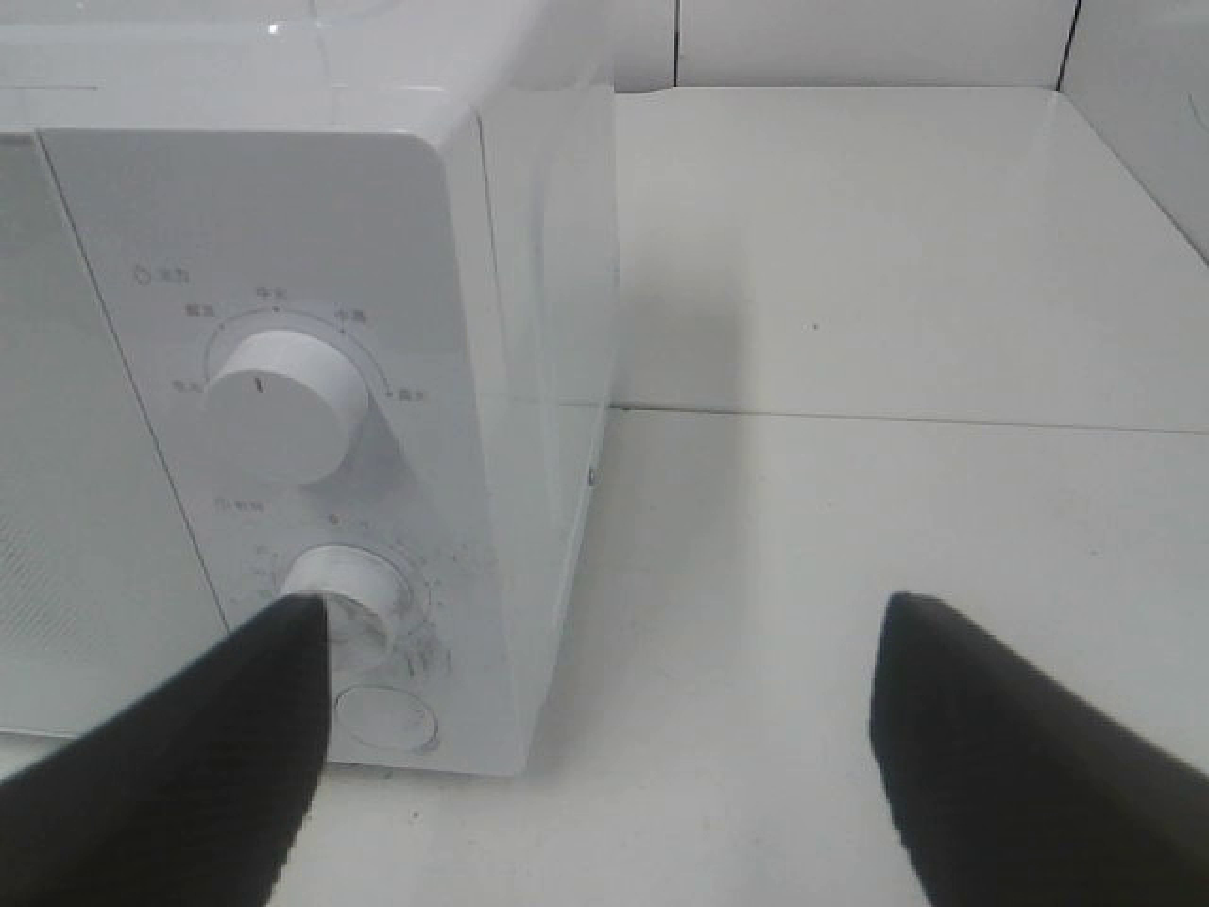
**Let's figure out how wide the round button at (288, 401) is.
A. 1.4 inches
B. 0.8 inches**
A

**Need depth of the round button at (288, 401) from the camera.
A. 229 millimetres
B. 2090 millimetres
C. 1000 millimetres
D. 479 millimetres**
A

